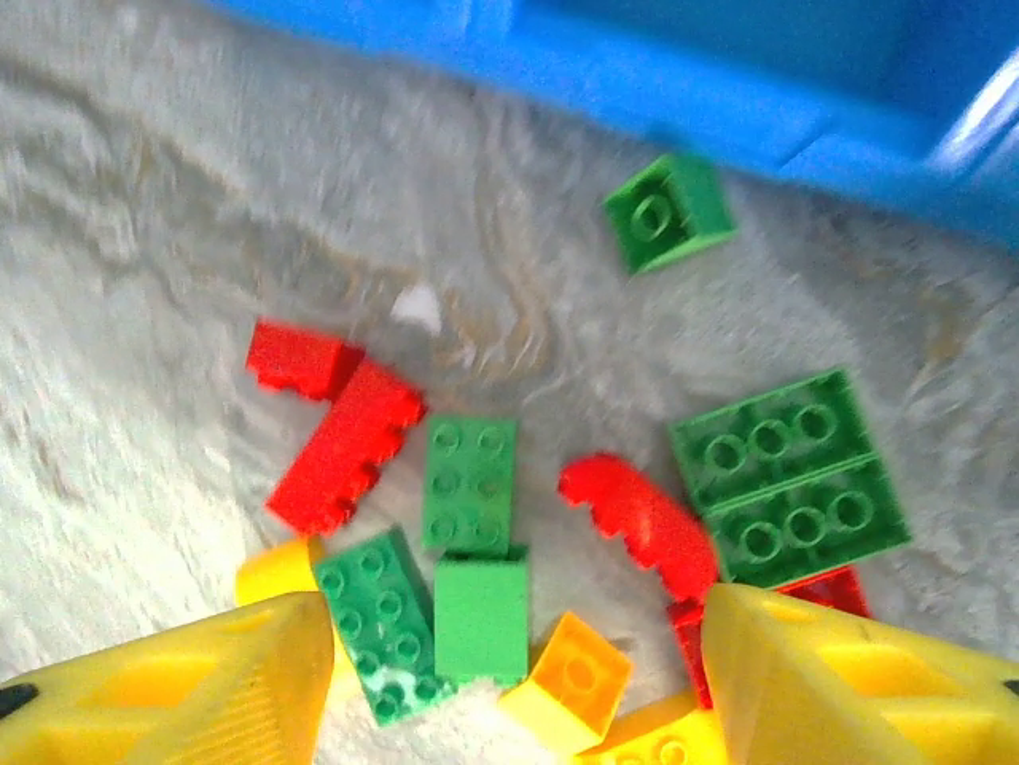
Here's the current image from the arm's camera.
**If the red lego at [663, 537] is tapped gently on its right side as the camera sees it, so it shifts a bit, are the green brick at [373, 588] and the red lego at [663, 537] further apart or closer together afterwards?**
Closer together.

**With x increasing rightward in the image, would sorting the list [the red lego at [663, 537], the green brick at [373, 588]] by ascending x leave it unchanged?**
No.

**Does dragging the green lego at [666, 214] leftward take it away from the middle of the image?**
No.

